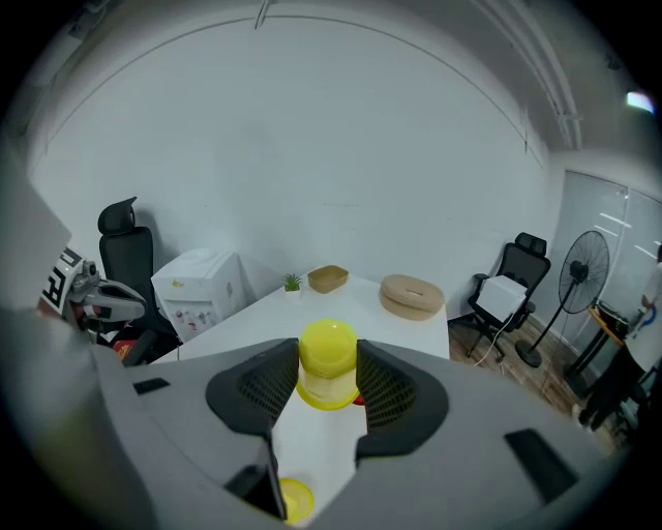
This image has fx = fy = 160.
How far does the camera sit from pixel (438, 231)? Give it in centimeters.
91.2 centimeters.

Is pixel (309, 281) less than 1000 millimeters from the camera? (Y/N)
Y.

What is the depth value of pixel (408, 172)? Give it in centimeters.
72.8 centimeters.

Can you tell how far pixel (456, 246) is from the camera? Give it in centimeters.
100.5 centimeters.

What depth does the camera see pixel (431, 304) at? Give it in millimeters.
439 millimeters.

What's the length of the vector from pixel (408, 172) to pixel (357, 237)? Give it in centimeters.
46.0 centimeters.

